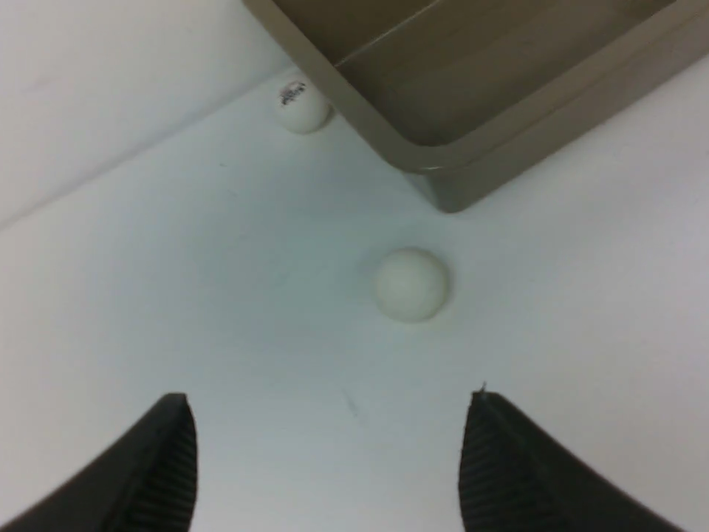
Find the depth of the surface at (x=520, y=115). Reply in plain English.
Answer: The distance from the camera to the surface at (x=520, y=115) is 32.4cm.
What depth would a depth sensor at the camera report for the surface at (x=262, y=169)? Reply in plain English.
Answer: The depth at the surface at (x=262, y=169) is 46.0cm.
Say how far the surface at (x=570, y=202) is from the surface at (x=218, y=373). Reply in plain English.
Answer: The direct distance between the surface at (x=570, y=202) and the surface at (x=218, y=373) works out to 23.1cm.
